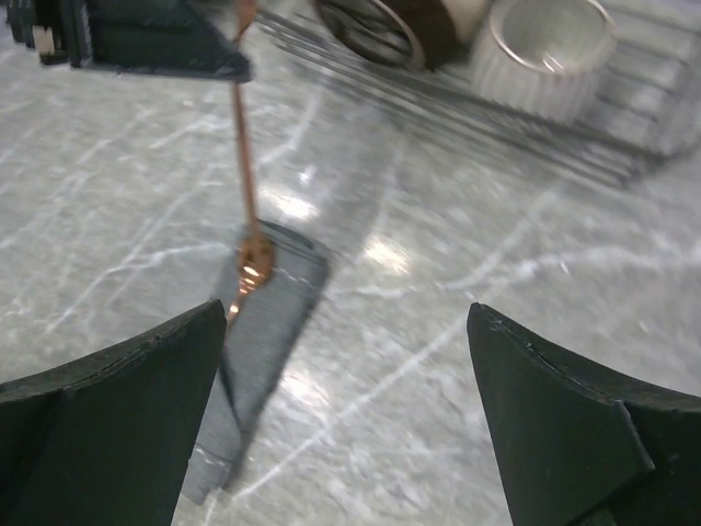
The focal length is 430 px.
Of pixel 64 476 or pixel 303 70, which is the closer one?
pixel 64 476

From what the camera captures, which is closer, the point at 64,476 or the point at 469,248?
the point at 64,476

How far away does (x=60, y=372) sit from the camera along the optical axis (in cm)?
8.7

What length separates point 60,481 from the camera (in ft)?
0.23

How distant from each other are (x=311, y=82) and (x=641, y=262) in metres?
0.36

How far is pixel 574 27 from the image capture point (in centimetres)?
33.9

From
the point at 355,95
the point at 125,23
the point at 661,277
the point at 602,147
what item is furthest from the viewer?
the point at 355,95

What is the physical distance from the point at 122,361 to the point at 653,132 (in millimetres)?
435

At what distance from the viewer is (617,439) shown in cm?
6.3

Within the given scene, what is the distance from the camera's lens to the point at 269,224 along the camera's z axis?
0.44 metres

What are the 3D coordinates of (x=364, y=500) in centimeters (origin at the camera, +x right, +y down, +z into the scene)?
(0.5, 21.6, 38.7)

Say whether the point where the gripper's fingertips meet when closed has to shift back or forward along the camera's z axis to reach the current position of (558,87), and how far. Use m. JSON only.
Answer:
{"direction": "forward", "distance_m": 0.152}

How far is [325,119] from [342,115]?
0.059 ft

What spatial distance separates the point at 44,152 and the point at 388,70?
442 mm

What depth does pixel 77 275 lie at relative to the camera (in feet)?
1.63

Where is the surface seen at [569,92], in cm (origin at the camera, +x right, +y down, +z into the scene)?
(15.1, -12.1, 30.6)

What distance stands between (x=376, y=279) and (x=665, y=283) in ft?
0.81

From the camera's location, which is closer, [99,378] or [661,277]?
[99,378]

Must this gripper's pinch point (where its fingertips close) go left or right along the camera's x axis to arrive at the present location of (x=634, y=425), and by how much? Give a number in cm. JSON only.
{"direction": "right", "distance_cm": 4.4}

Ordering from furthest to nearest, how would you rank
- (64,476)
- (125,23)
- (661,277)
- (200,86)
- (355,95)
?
(200,86)
(355,95)
(661,277)
(125,23)
(64,476)

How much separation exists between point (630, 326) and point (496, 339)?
305mm

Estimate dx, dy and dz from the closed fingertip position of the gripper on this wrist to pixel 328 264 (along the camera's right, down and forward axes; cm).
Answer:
(-2.5, -1.5, 27.7)

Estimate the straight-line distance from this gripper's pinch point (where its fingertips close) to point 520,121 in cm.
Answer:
25.7

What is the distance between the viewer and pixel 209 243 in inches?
18.15

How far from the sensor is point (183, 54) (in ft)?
0.72

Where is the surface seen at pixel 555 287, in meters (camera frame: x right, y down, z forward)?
(0.172, 0.023, 0.374)

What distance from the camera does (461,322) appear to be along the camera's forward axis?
1.276ft
